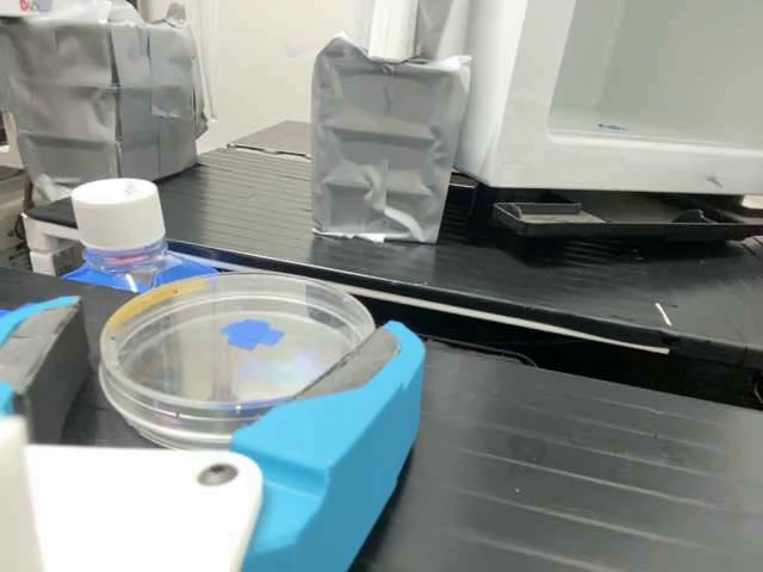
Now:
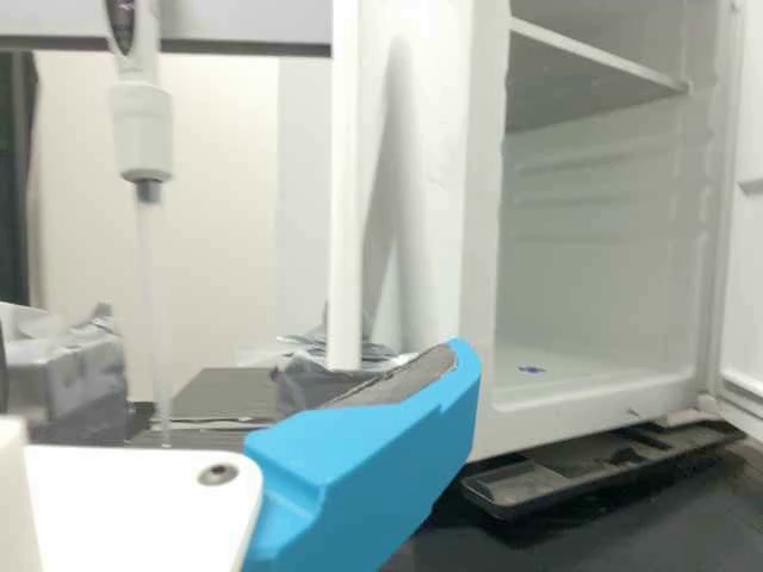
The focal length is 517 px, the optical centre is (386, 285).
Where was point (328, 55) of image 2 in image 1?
out of view
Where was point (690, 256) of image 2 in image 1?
out of view
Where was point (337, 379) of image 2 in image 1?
[379, 70]
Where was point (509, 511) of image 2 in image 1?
[531, 229]
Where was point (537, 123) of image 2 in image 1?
out of view
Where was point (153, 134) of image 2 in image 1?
out of view
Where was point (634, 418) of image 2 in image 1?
[714, 189]
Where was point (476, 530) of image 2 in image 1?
[498, 251]
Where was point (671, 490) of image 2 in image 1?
[725, 258]
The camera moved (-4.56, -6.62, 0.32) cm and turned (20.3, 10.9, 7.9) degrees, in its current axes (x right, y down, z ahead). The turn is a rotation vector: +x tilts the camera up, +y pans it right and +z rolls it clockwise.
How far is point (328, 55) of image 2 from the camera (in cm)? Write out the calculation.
In image 1: out of view, so can't triangulate
Estimated depth ≈ 36.8 cm
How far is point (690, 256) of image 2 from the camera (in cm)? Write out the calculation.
In image 1: out of view, so can't triangulate
Estimated depth ≈ 51.9 cm
